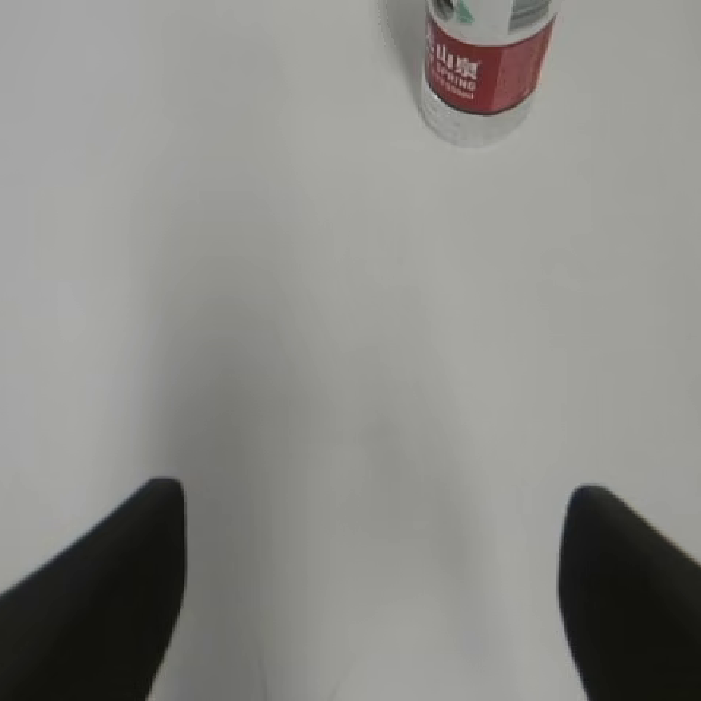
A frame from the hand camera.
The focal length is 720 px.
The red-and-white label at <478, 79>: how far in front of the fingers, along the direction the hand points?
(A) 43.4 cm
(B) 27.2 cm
B
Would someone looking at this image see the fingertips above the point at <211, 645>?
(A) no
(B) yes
B
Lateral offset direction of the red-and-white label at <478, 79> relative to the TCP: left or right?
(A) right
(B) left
A
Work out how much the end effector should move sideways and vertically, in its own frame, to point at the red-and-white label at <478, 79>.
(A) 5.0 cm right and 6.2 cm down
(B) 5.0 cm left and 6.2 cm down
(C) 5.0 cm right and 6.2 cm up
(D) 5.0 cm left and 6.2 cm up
C
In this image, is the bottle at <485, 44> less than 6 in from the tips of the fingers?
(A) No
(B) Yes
A
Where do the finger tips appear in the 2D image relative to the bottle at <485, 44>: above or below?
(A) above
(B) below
B
